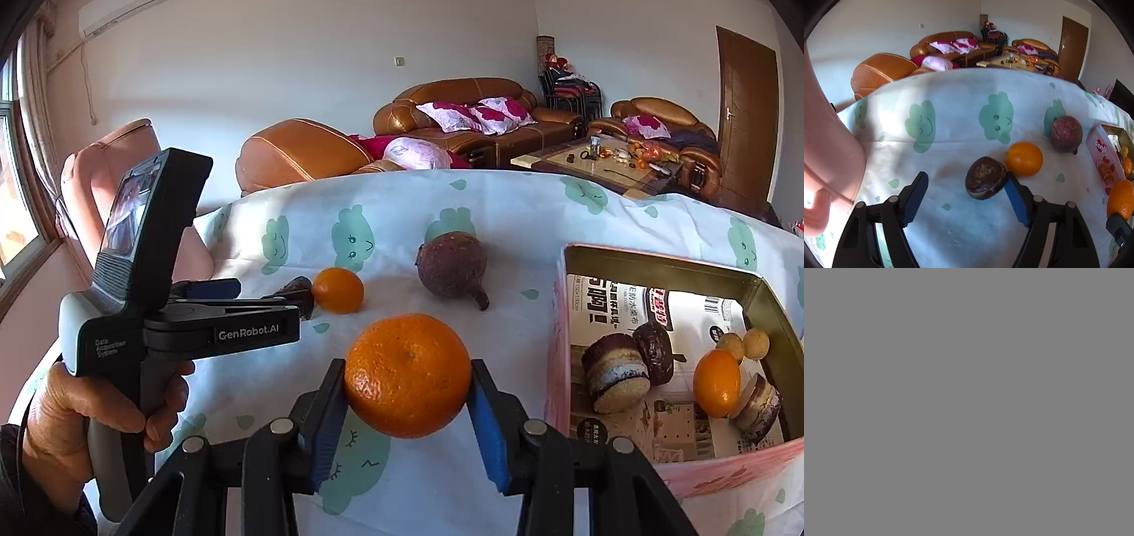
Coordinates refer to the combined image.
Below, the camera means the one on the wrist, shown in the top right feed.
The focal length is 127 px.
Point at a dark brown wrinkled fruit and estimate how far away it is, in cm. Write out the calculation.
Position in the image: (985, 178)
Opposite edges: (970, 197), (998, 161)
Span in pixels = sqrt((998 - 970)**2 + (197 - 161)**2) = 46 px
Physical span ~ 3.9 cm
Depth = focal length * physical span / span in pixels = 127 * 3.9 / 46 = 10.8 cm
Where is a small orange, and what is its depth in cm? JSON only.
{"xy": [1024, 159], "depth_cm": 10.9}
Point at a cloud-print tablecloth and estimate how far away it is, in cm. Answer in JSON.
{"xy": [948, 226], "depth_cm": 9.4}
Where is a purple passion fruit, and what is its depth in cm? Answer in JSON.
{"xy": [1066, 134], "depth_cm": 11.5}
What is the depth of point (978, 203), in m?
0.11
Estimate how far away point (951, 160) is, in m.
0.14
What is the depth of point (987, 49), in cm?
235.7
